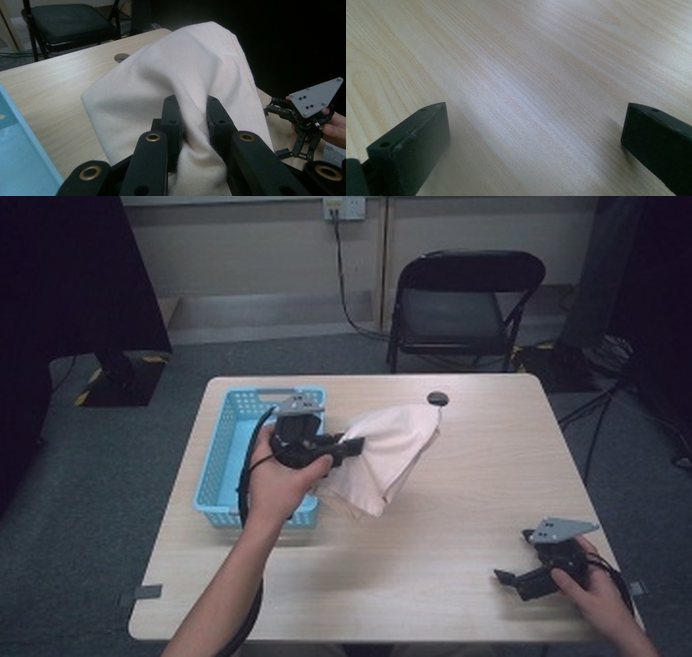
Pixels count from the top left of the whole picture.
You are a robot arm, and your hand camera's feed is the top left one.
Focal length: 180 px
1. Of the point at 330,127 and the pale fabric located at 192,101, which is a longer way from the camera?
The point at 330,127.
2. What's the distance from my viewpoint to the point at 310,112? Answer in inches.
12.3in.
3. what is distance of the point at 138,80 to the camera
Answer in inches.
6.1in.
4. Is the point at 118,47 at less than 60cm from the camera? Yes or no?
Yes.
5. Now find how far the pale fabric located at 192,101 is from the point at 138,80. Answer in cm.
7.3cm.
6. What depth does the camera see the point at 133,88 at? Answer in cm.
15.3cm.
